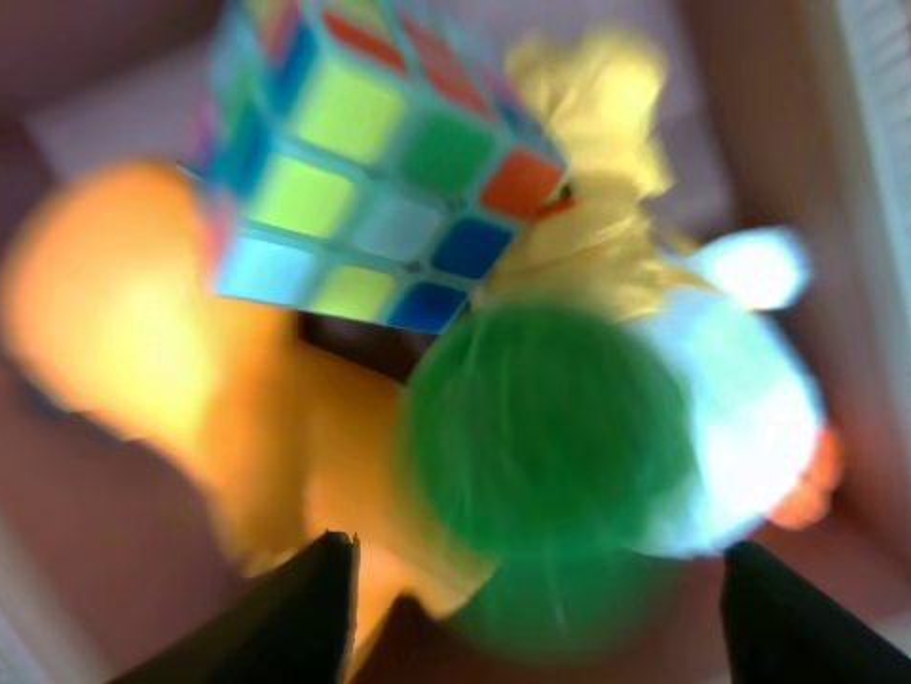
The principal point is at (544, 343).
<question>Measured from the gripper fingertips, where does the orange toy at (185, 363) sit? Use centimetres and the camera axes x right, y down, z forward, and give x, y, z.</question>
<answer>(-8.0, -2.9, 4.3)</answer>
